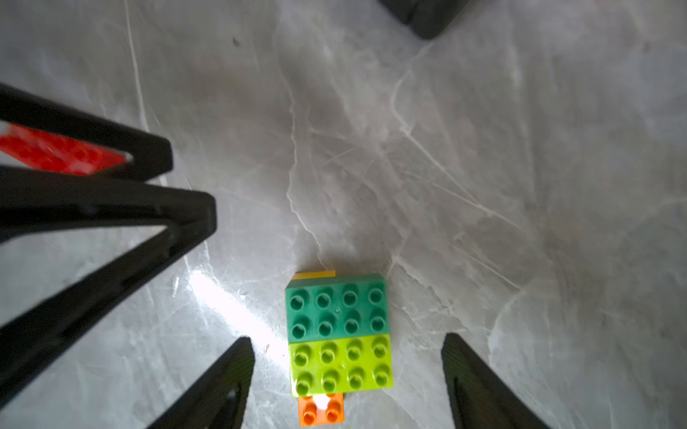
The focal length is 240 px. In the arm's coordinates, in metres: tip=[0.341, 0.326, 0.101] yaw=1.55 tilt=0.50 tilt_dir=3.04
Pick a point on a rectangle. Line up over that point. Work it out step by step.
Rectangle: pixel (340, 334)
Where the gripper would land: (338, 303)
Gap right in the picture ≈ 0.001 m
Gap up in the picture ≈ -0.018 m
Picture right, in the arm's axes = (cos(yaw), sin(yaw)) = (cos(1.55), sin(1.55)) = (0.021, 1.000)
Picture up, in the arm's axes = (-sin(yaw), cos(yaw)) = (-1.000, 0.021)
Move = gap right * picture right + gap up * picture up = 0.001 * (0.021, 1.000) + (-0.018) * (-1.000, 0.021) = (0.018, 0.001) m
New position = tip + move = (0.341, 0.326) + (0.018, 0.001) = (0.359, 0.327) m
Distance to move = sqrt(0.018^2 + 0.001^2) = 0.018 m
Lined up before the move (within 0.02 m)? 0.018 < 0.02, so yes
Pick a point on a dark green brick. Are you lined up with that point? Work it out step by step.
Dark green brick: pixel (336, 310)
Where the gripper would land: (338, 303)
Gap right in the picture ≈ -0.001 m
Gap up in the picture ≈ -0.004 m
Picture right, in the arm's axes = (cos(yaw), sin(yaw)) = (cos(1.55), sin(1.55)) = (0.021, 1.000)
Picture up, in the arm's axes = (-sin(yaw), cos(yaw)) = (-1.000, 0.021)
Move = gap right * picture right + gap up * picture up = -0.001 * (0.021, 1.000) + (-0.004) * (-1.000, 0.021) = (0.004, -0.001) m
New position = tip + move = (0.341, 0.326) + (0.004, -0.001) = (0.345, 0.325) m
Distance to move = sqrt(0.004^2 + (-0.001)^2) = 0.004 m
Lined up (within 0.02 m)? 0.004 < 0.02, so yes
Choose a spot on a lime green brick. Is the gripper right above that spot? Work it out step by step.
Lime green brick: pixel (340, 365)
Where the gripper would land: (338, 303)
Gap right in the picture ≈ 0.002 m
Gap up in the picture ≈ -0.036 m
Picture right, in the arm's axes = (cos(yaw), sin(yaw)) = (cos(1.55), sin(1.55)) = (0.021, 1.000)
Picture up, in the arm's axes = (-sin(yaw), cos(yaw)) = (-1.000, 0.021)
Move = gap right * picture right + gap up * picture up = 0.002 * (0.021, 1.000) + (-0.036) * (-1.000, 0.021) = (0.036, 0.001) m
New position = tip + move = (0.341, 0.326) + (0.036, 0.001) = (0.377, 0.327) m
Distance to move = sqrt(0.036^2 + 0.001^2) = 0.036 m
Lined up (within 0.02 m)? 0.036 >= 0.02, so no
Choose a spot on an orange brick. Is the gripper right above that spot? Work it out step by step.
Orange brick: pixel (321, 410)
Where the gripper would land: (338, 303)
Gap right in the picture ≈ -0.011 m
Gap up in the picture ≈ -0.072 m
Picture right, in the arm's axes = (cos(yaw), sin(yaw)) = (cos(1.55), sin(1.55)) = (0.021, 1.000)
Picture up, in the arm's axes = (-sin(yaw), cos(yaw)) = (-1.000, 0.021)
Move = gap right * picture right + gap up * picture up = -0.011 * (0.021, 1.000) + (-0.072) * (-1.000, 0.021) = (0.072, -0.013) m
New position = tip + move = (0.341, 0.326) + (0.072, -0.013) = (0.413, 0.313) m
Distance to move = sqrt(0.072^2 + (-0.013)^2) = 0.073 m
Lined up (within 0.02 m)? 0.073 >= 0.02, so no
